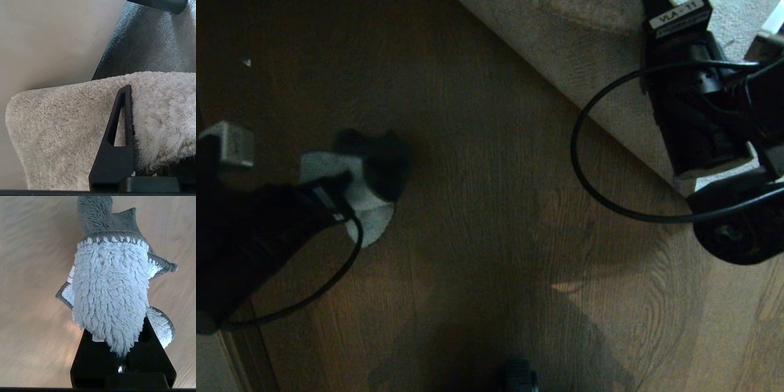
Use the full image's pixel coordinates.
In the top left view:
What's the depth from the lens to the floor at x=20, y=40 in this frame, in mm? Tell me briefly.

The floor at x=20, y=40 sits 204mm from the camera.

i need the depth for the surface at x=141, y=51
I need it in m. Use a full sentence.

The distance between the lens and the surface at x=141, y=51 is 0.438m.

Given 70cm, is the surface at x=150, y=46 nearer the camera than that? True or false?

true

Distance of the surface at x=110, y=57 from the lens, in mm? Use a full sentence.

From the viewpoint of this photo, the surface at x=110, y=57 is 526mm away.

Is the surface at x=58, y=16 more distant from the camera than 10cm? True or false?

true

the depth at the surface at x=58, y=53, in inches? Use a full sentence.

Seen from the camera, the surface at x=58, y=53 lies at a depth of 9.2in.

